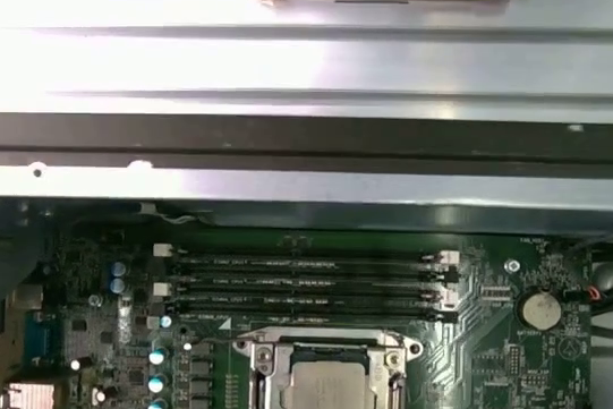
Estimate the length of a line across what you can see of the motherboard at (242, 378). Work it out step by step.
Real size ≈ 28.5 cm
Edge pixels: (52, 378), (588, 378)
Apparent size = 588 − 52 = 536 px
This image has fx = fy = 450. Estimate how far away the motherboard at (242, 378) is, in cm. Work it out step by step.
Distance from the camera = focal length × real size / apparent size = 450 × 28.5 / 536 = 23.9 cm
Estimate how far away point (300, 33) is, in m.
0.270
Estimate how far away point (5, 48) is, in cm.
27.3
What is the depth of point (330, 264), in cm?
24.4
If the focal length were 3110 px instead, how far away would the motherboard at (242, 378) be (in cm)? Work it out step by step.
Distance from the camera = focal length × real size / apparent size = 3110 × 28.5 / 536 = 165.4 cm
